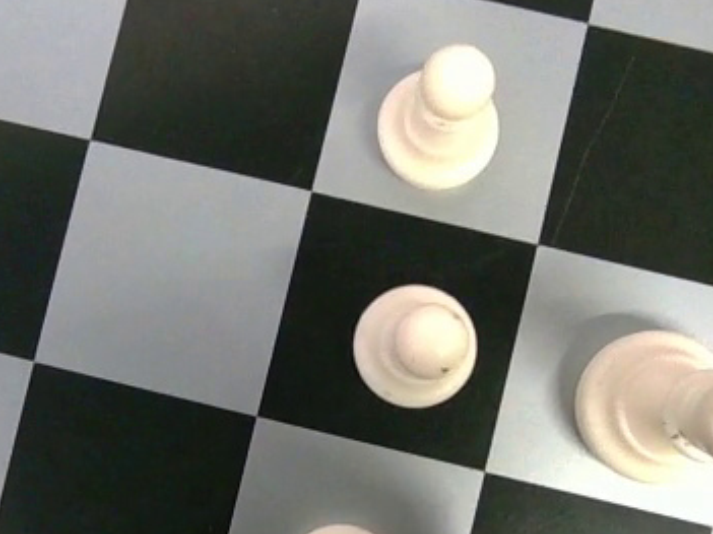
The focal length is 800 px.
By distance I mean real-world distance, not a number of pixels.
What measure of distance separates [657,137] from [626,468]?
4.5cm

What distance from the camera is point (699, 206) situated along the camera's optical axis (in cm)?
11.1

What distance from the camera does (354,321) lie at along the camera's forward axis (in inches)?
4.25

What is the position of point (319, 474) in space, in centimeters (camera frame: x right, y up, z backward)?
(-0.5, -2.8, -10.5)

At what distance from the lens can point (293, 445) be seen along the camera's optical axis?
105mm

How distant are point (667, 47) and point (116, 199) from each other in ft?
0.26

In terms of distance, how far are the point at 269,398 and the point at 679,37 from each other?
7.5 cm

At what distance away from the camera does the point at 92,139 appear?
0.11 m

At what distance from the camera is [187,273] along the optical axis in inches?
4.27

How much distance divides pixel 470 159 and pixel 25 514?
0.251 ft

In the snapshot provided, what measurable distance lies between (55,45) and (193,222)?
32 mm

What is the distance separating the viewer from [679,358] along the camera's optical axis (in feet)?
0.33

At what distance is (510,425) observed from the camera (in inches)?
4.19

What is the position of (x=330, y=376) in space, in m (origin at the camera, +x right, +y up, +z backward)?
(-0.004, -0.015, -0.107)

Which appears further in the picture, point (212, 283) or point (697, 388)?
point (212, 283)

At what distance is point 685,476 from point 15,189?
0.10 meters

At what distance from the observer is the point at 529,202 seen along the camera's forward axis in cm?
11.1

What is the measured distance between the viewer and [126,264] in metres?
0.11

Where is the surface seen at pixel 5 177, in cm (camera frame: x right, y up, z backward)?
(-4.9, 1.2, -11.0)

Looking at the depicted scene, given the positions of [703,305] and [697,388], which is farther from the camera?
[703,305]
